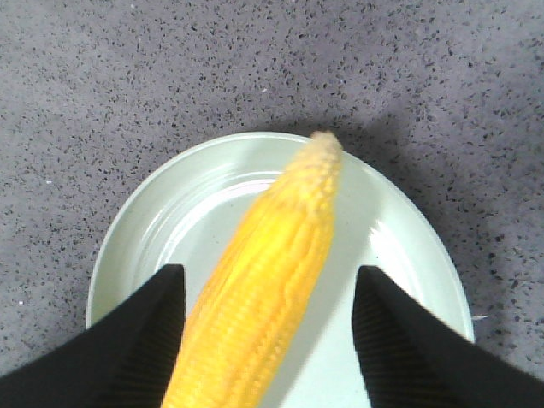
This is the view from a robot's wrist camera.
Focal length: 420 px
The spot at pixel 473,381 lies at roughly 68 mm from the camera.
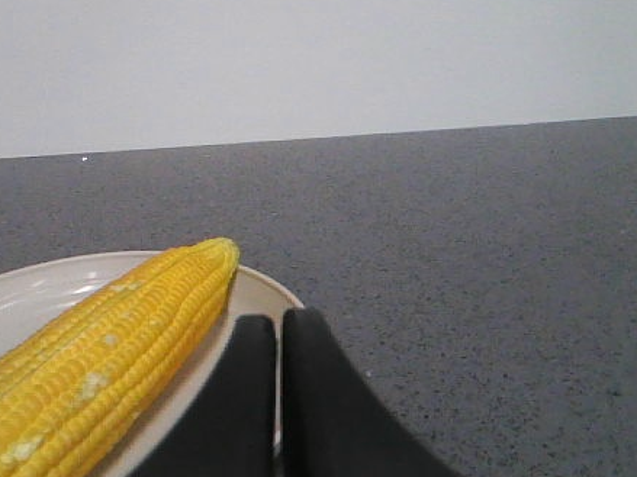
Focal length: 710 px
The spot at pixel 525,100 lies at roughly 670 mm from the camera.
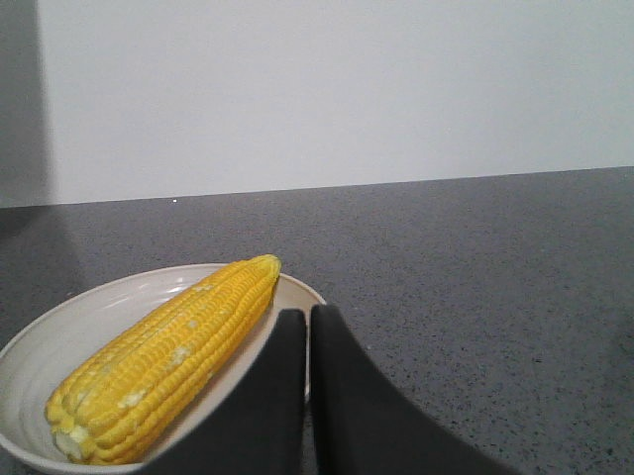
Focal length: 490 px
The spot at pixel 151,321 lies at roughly 271 mm from the camera.
